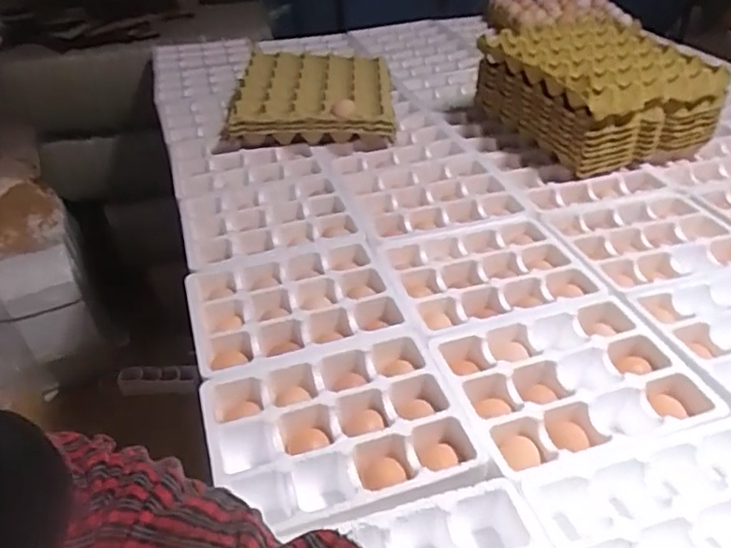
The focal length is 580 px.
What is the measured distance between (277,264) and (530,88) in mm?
563

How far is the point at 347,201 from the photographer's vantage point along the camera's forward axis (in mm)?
891

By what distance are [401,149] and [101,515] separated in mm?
827

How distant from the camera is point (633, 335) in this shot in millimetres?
664

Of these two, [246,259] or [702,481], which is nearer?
[702,481]

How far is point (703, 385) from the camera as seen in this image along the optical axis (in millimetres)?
600

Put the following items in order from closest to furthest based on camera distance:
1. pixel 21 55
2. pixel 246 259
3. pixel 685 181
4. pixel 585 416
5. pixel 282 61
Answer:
pixel 585 416, pixel 246 259, pixel 685 181, pixel 282 61, pixel 21 55

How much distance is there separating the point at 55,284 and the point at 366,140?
110.3 centimetres

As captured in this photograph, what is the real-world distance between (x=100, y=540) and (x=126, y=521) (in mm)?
15

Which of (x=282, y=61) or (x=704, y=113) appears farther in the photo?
(x=282, y=61)

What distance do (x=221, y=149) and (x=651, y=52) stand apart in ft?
2.633

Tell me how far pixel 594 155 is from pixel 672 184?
0.146m

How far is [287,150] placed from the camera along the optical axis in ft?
3.457

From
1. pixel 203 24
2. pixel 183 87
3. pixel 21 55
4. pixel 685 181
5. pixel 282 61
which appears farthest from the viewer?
pixel 203 24

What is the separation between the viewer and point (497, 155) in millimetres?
1028

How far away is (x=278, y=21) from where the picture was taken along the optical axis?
260.6cm

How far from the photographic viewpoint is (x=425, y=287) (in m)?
0.756

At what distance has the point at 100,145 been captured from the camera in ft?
5.881

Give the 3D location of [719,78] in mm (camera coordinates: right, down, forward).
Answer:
(605, -335, 1007)

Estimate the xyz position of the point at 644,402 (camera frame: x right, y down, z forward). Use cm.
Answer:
(28.4, 13.1, 59.9)

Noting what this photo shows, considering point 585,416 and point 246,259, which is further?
point 246,259

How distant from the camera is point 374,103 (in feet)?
3.565

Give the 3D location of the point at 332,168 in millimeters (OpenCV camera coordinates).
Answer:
(-57, -179, 984)
